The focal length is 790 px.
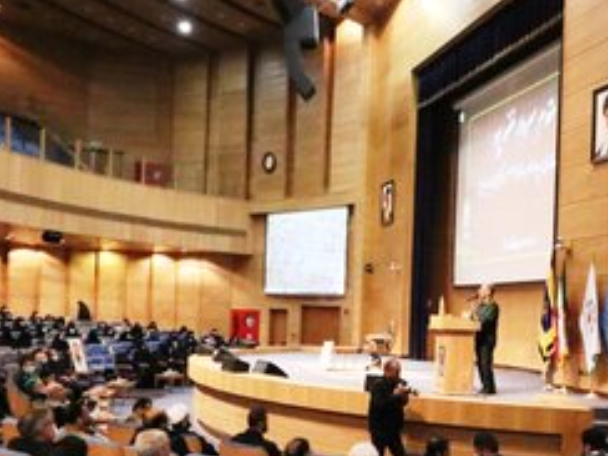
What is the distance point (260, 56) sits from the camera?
75.8ft

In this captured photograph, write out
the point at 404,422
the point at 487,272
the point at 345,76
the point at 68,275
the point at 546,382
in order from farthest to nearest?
1. the point at 68,275
2. the point at 345,76
3. the point at 487,272
4. the point at 546,382
5. the point at 404,422

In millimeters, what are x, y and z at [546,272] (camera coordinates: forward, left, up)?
(10086, -3203, -592)

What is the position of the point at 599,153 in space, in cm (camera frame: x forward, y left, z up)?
(886, -339, 85)

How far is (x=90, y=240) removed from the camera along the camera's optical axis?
21262 millimetres

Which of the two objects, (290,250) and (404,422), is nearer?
(404,422)

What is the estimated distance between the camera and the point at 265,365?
33.6 ft

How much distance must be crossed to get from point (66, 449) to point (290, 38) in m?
11.6

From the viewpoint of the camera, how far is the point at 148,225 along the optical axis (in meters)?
21.2

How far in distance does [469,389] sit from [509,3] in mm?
6868

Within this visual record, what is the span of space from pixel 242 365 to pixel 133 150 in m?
15.7

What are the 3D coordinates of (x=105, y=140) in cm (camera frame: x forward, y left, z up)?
(2463, 572, 247)

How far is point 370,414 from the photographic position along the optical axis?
6862mm

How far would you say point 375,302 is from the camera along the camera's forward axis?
55.3 ft

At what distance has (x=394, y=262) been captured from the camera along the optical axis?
1576 cm

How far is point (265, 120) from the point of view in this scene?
22.6 m

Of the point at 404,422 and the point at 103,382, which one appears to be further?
the point at 103,382

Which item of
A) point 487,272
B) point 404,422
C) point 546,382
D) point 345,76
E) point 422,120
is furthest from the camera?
point 345,76

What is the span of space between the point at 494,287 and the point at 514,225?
112 cm

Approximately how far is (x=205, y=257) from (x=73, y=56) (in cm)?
701

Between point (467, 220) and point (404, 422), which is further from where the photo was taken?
point (467, 220)

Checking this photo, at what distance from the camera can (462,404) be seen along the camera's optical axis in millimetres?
6904

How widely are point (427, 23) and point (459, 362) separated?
9183 mm
